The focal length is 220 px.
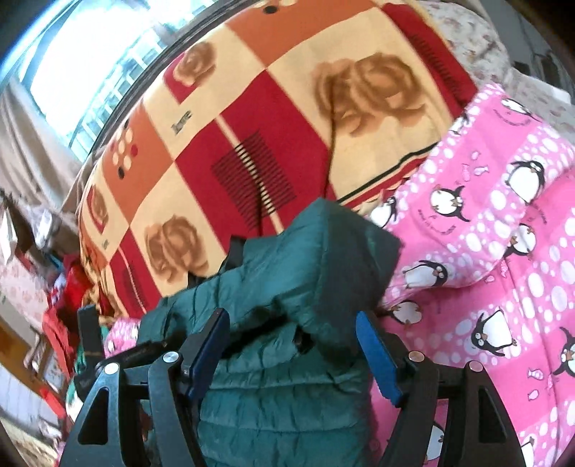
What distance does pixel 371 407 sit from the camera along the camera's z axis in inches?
5.97

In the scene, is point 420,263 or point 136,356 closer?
point 136,356

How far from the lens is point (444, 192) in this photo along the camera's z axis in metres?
0.222

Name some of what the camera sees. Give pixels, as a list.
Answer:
- jacket (305, 273)
- pink penguin-print quilt (503, 258)

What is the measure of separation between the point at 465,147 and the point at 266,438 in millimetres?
393

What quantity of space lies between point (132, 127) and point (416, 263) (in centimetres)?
64.3

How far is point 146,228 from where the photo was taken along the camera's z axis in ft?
1.520

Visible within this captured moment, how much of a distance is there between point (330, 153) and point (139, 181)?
0.436 meters

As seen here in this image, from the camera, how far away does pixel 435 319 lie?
0.188m

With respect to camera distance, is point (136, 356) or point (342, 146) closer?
point (136, 356)

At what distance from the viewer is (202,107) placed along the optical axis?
32.7cm

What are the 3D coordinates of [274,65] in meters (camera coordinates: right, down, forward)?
(-0.026, -0.321, 0.274)

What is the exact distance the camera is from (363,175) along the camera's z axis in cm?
30.8

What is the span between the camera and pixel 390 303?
0.738ft

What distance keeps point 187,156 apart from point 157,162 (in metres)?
0.090

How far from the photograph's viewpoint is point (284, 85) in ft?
0.946

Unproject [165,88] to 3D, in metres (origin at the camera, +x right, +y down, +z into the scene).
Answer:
(-0.271, -0.363, 0.323)
